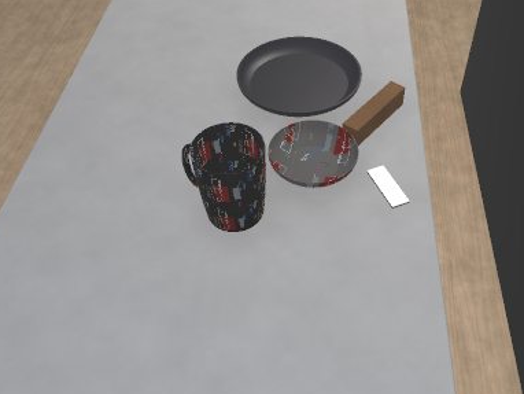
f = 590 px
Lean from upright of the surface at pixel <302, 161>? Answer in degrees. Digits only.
90
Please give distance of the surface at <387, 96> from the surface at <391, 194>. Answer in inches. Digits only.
7.2
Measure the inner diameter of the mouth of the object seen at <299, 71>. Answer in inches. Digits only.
8.3
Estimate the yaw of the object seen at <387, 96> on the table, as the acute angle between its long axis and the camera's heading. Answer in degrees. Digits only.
45
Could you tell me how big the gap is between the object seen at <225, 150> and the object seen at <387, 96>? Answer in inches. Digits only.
6.6
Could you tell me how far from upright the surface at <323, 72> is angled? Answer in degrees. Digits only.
90
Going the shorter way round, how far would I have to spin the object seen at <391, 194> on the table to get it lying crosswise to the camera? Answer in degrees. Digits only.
69
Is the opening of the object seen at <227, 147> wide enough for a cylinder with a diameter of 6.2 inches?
nope
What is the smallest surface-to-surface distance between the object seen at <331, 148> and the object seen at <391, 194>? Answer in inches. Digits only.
1.0
